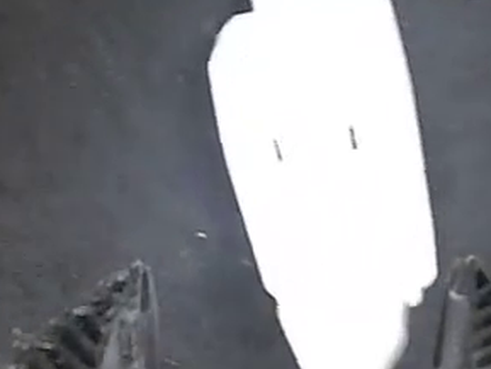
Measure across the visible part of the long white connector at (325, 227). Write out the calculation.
True span ≈ 3.1 cm
Opposite edges: (250, 242), (428, 208)
Span in the image = √((428 - 250)² + (242 - 208)²) = 181 px
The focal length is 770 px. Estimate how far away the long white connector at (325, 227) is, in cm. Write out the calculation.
Distance = focal length × true span / span in the image = 770 × 3.1 / 181 = 13.2 cm
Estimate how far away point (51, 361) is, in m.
0.104
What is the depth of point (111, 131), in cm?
14.4
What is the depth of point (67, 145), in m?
0.146
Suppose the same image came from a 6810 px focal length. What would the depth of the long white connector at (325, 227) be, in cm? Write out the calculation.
Distance = focal length × true span / span in the image = 6810 × 3.1 / 181 = 116.6 cm
